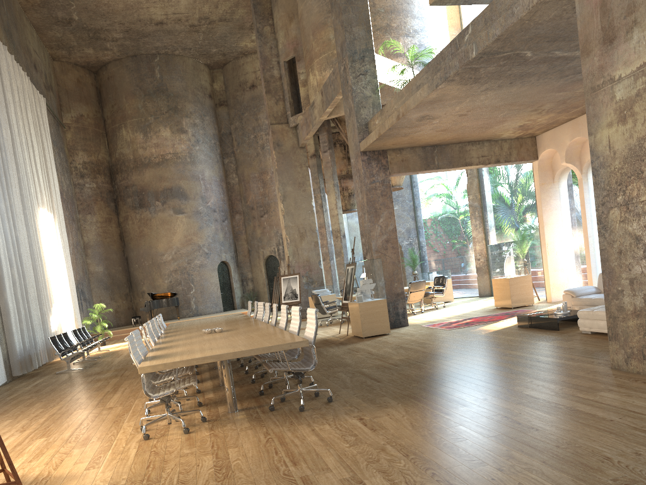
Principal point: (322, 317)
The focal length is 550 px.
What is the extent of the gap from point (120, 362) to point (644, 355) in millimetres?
10796

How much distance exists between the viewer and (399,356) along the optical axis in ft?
27.4

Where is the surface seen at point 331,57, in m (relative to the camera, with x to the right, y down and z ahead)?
(0.23, -7.13, 15.20)

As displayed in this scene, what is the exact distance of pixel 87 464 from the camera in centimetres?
487

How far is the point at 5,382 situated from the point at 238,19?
54.2ft

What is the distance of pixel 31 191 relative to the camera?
1545 cm

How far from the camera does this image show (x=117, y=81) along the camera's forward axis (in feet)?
77.5

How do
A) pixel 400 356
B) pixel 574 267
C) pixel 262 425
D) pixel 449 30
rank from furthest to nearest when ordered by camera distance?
1. pixel 574 267
2. pixel 449 30
3. pixel 400 356
4. pixel 262 425

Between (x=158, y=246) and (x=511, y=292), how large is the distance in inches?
637

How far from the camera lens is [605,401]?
182 inches

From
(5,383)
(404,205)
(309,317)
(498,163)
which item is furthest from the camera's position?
(404,205)

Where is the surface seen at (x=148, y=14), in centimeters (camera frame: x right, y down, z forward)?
(-632, -1099, 2010)

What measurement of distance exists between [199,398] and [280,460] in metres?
3.18

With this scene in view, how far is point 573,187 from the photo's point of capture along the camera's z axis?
36.3 metres

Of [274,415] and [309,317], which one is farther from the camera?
[309,317]

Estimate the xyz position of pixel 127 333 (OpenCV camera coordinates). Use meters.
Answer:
(-7.60, 0.61, 21.58)

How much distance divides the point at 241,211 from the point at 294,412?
2187cm

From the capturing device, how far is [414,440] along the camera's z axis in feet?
14.1

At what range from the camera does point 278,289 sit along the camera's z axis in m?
19.1

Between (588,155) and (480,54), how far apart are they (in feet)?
19.6

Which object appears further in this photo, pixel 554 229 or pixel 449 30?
pixel 449 30

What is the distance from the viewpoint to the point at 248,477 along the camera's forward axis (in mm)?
3971

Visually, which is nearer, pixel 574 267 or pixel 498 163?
pixel 498 163
